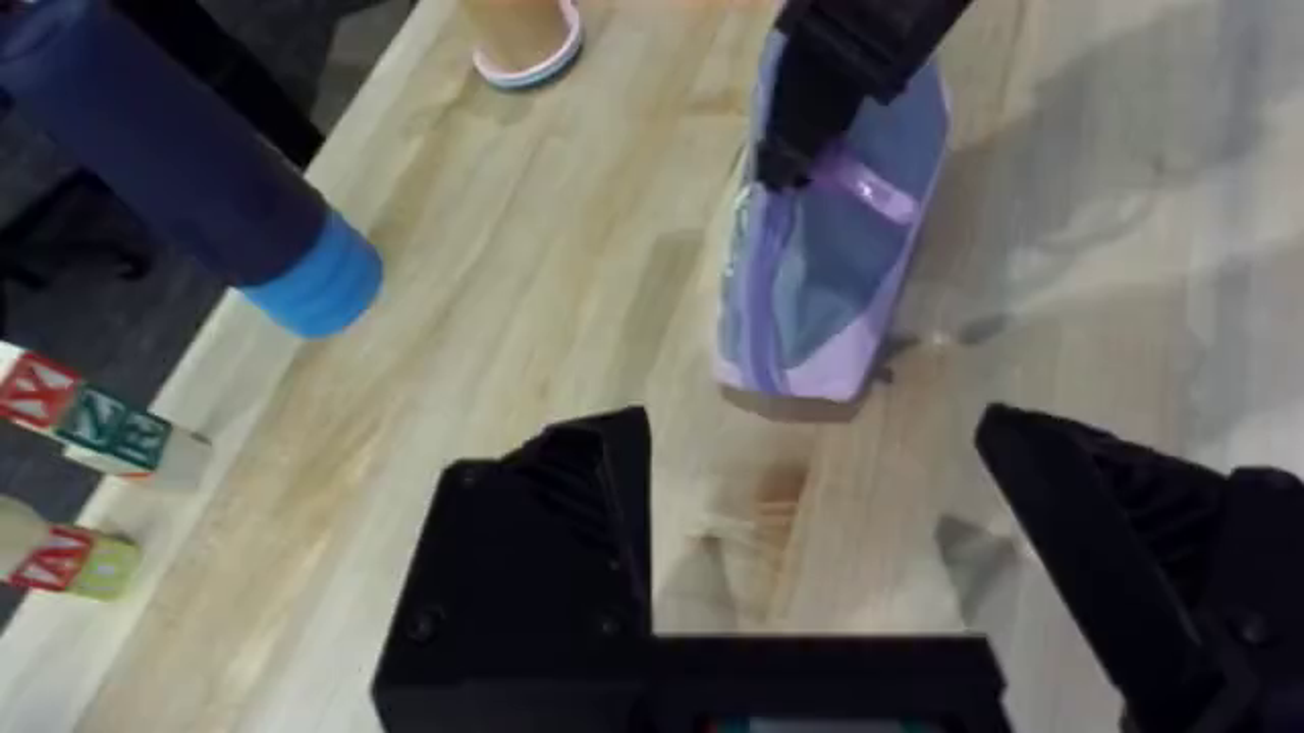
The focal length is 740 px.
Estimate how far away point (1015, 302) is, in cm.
34.9
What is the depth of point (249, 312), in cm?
48.7
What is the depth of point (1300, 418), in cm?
29.5
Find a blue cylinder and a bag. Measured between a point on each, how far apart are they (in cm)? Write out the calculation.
Blue cylinder: pixel (129, 113), depth: about 33.0 cm
Bag: pixel (822, 247), depth: about 29.4 cm
Gap across the image: about 30.7 cm
Depth gap = 33.0 - 29.4 = 3.6 cm
Distance = sqrt(gap across the image^2 + depth gap^2) = sqrt(30.7^2 + 3.6^2) = 30.9 cm
